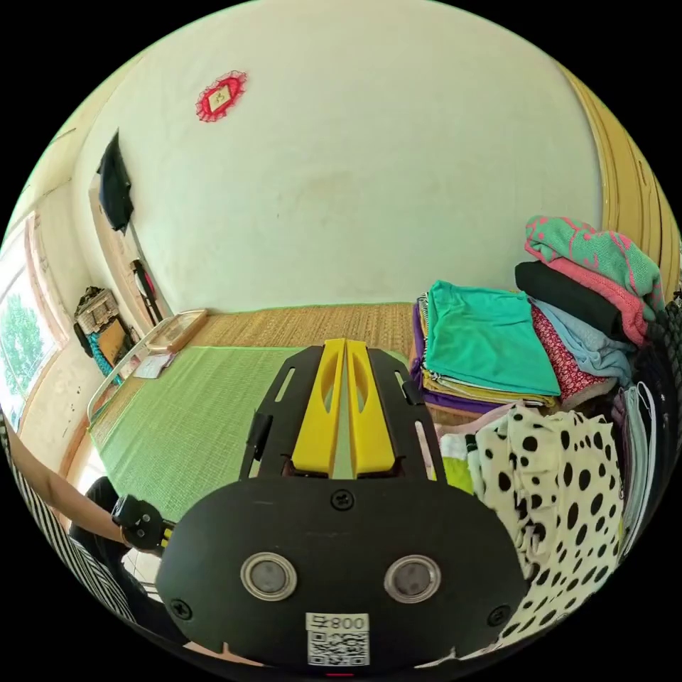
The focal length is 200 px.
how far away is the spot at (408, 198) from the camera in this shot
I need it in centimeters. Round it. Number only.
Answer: 47
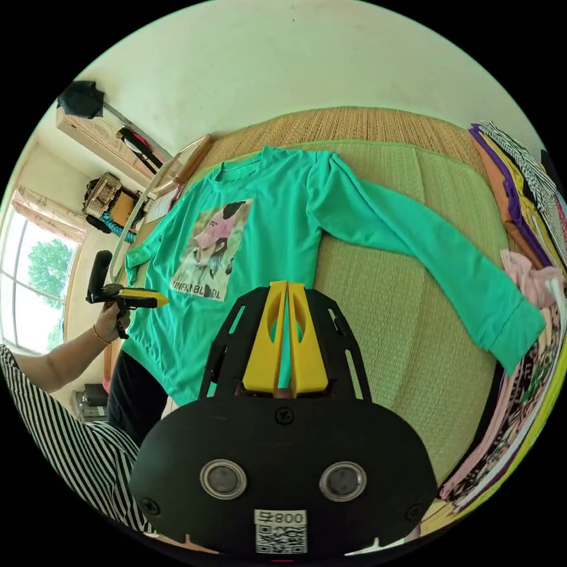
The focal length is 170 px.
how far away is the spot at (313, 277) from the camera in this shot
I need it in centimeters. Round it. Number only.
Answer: 24
